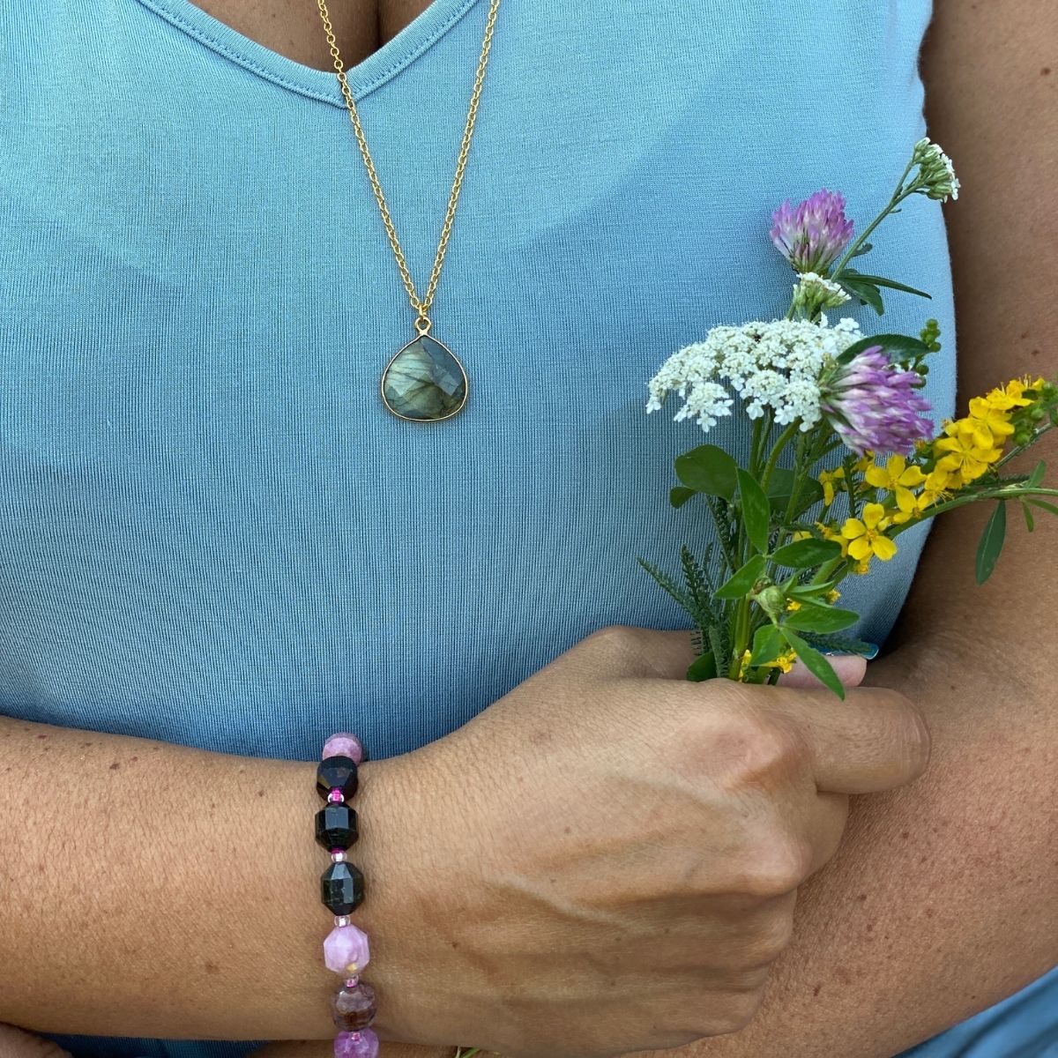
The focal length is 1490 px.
The real-world distance between the teardrop gemstone pendant located at (424,382) and the purple clover flower located at (875,404) is approximately 11.4 centimeters.
The estimated depth of the white flower cluster located at (752,371) from the camera is 29.9 centimeters.
In reality, the purple clover flower located at (875,404) is 2.1 centimeters wide.
The real-world width of the teardrop gemstone pendant located at (424,382) is close to 2.0 centimeters.
The object referred to as the white flower cluster located at (752,371) is roughly 4.3 centimeters long.
From the viewpoint of this photo, the purple clover flower located at (875,404) is 28.6 centimeters away.
